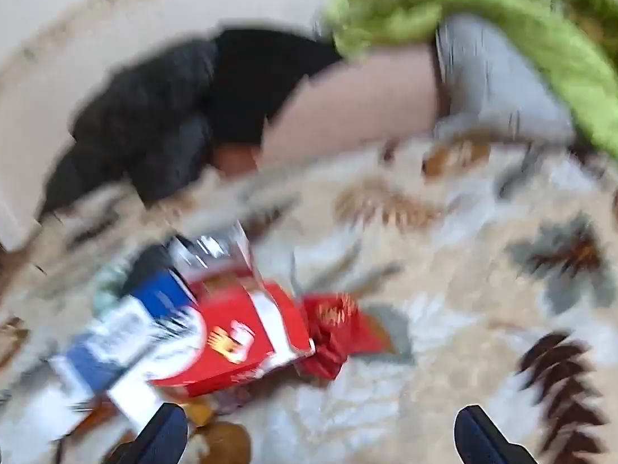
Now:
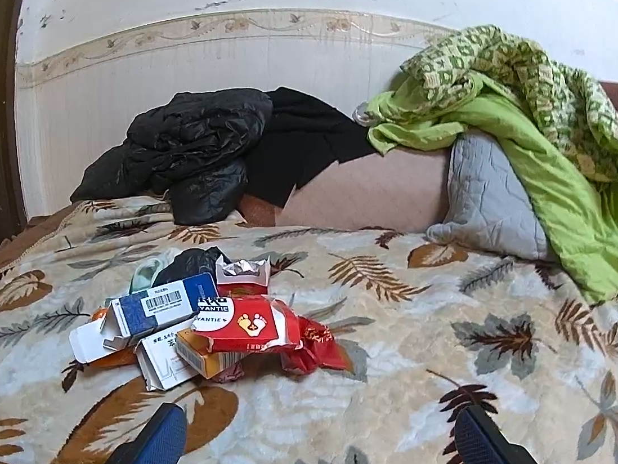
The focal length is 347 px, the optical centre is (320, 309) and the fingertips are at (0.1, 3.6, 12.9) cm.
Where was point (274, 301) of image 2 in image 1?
[263, 287]
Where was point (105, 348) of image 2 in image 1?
[78, 412]
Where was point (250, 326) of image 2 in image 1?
[230, 347]
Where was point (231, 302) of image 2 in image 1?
[198, 316]
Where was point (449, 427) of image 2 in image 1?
[535, 415]
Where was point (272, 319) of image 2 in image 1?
[260, 324]
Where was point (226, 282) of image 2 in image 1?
[197, 278]
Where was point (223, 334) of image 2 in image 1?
[193, 375]
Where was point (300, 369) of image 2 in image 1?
[321, 375]
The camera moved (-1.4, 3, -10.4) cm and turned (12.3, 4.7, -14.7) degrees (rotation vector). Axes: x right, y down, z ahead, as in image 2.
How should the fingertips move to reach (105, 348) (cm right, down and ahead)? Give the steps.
Match in image 1: (78, 412)
Lens distortion: too large to triangulate
Depth ≈ 27.3 cm
Right of the camera ≈ -19.8 cm
Down from the camera ≈ 3.5 cm
From the fingertips = (right, down, depth) - fingertips = (-19.8, 3.5, 27.3) - (0.1, 3.6, 12.9) = (-19.9, -0.1, 14.4) cm
Is that point where the fingertips would close? no
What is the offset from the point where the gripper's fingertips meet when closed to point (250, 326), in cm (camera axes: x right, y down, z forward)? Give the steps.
Match in image 1: (230, 347)
Lens distortion: small
With the camera's turn undone = (230, 347) rotated by (-12.3, -4.7, 14.7) degrees = (178, 396)
Disparity in x = 178 - 250 = -72 px
Pixels from centre = 178 - 320 = -142 px
Depth = (focal length × move right - pixels from centre × move ahead) / disparity = (347 × (-1.4) - (-142) × (-10.4)) / (-72) = (-485.8 - 1476.8) / (-72) = -1962.6 / (-72) = 27.3 cm
Right of the camera ≈ -5.7 cm
Down from the camera ≈ 1.3 cm
From the fingertips = (right, down, depth) - fingertips = (-5.7, 1.3, 27.3) - (0.1, 3.6, 12.9) = (-5.8, -2.3, 14.4) cm
Is that point where the fingertips would close? no
